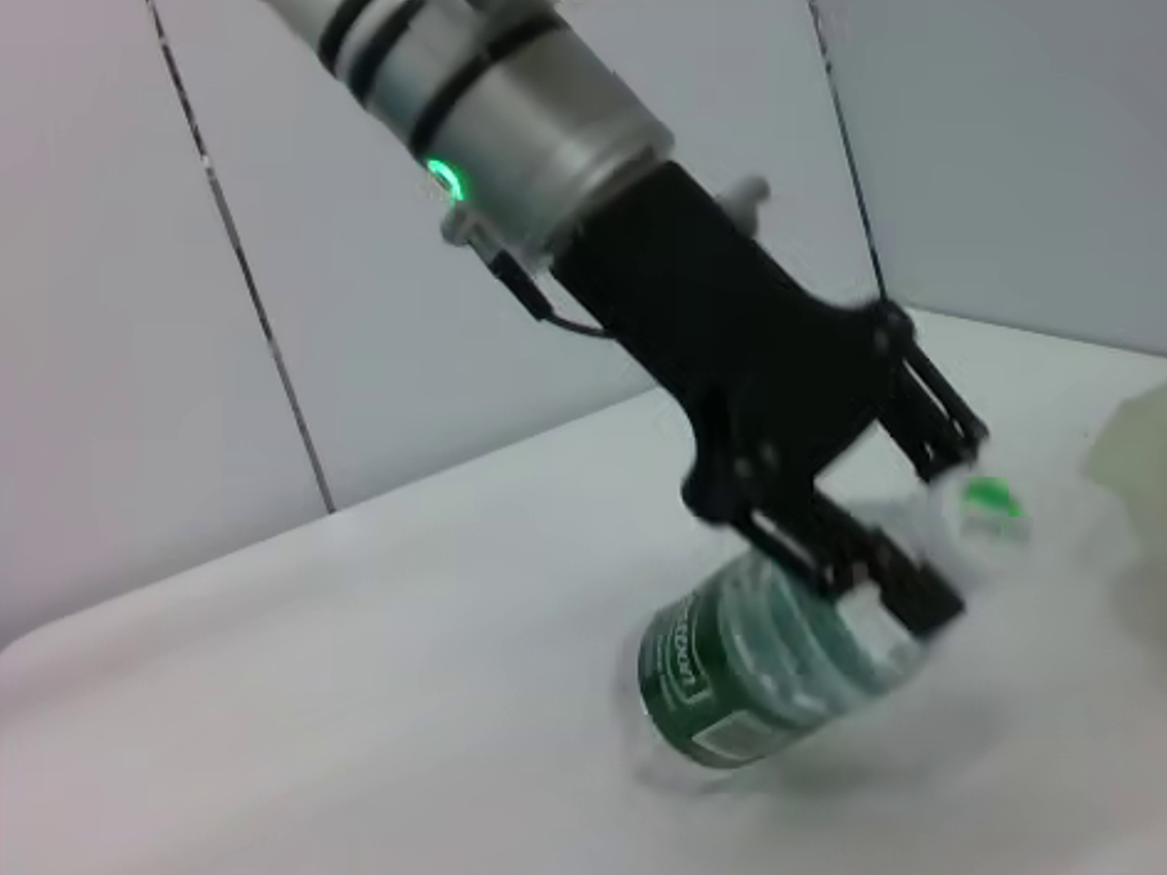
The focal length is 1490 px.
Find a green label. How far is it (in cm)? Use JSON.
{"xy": [703, 708], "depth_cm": 46.5}
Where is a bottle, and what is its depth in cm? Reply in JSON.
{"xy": [752, 663], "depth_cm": 44.8}
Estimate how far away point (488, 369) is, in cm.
96.3
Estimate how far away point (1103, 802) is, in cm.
45.4
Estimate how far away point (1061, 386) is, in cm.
81.7
